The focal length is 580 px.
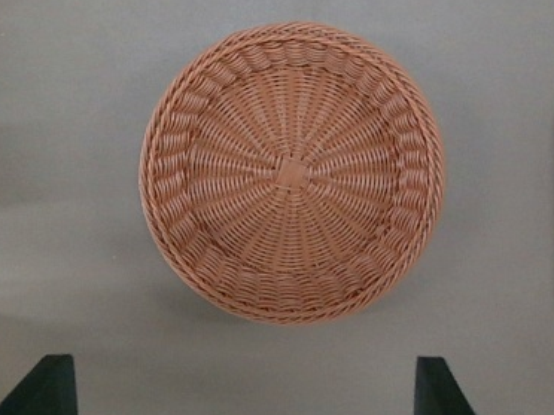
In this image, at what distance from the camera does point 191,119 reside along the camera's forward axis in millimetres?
577

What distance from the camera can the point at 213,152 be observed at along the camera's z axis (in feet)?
1.95

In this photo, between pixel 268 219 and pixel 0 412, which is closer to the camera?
pixel 0 412

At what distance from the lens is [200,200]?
603 mm

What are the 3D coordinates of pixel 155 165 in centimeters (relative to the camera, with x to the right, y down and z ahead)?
(-11.6, -4.1, 55.8)

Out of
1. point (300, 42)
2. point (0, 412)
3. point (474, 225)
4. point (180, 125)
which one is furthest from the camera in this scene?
point (474, 225)

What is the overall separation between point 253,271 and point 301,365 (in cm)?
12.6

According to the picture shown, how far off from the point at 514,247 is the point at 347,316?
206 millimetres

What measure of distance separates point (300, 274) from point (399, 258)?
4.20 inches

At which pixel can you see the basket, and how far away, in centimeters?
[292, 174], 59.6 centimeters

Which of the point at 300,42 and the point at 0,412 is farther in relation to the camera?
the point at 300,42

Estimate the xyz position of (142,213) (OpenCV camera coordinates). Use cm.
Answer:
(-14.2, 0.6, 61.7)

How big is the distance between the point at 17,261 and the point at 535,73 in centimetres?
58.5

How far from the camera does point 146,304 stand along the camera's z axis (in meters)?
0.64

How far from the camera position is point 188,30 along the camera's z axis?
0.58 meters

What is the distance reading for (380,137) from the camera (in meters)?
0.59

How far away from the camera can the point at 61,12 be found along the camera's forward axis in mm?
580

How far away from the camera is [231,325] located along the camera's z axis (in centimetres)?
64.1
